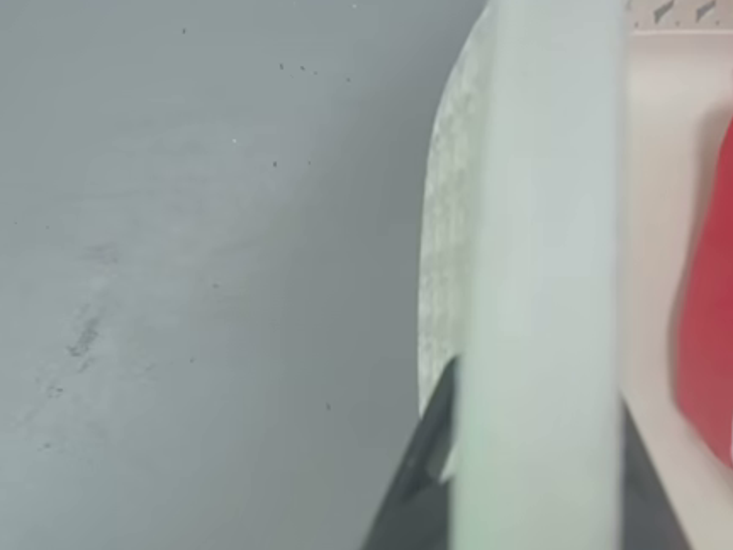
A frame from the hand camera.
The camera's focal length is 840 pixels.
Prompt: In this image, is the point at (238, 280) over 900 mm away from the camera? Reply YES or NO.
Response: NO.

Prompt: Work out how far the point at (238, 280) is from the point at (70, 296). Use millimetres.
Response: About 78 mm.

Prompt: What's the depth of the point at (202, 221) in this frame in millimetres?
Response: About 442 mm.

Prompt: Would the point at (60, 7) be more than 940 mm from the camera in this shot? Reply YES or NO.
Response: NO.

Prompt: Can you tell how far the point at (70, 296) is from the camera in millimetres?
Response: About 439 mm.

Prompt: Is the point at (85, 547) less than 300 mm from the camera? Reply YES or NO.
Response: NO.

Prompt: So how far away from us is the point at (194, 333) in this picture in millimetres?
Response: About 443 mm.

